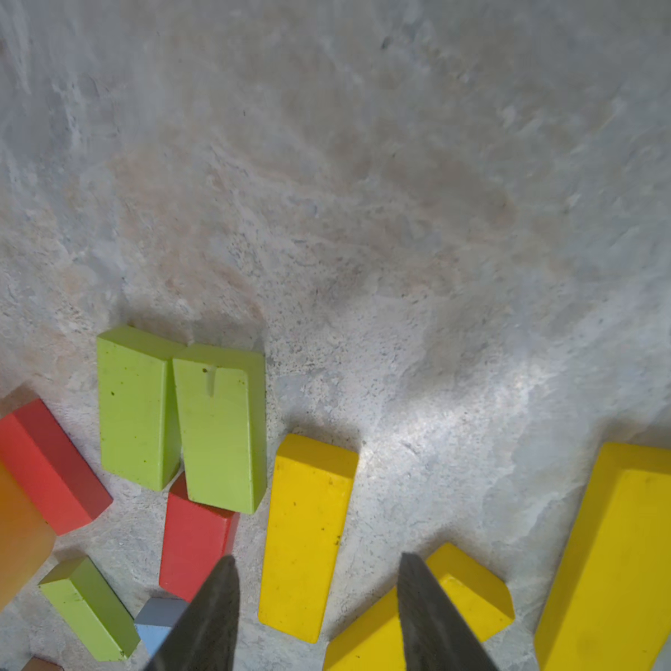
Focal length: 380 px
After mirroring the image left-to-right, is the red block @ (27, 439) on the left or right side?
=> Right.
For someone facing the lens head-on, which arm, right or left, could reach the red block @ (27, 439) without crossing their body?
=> Right.
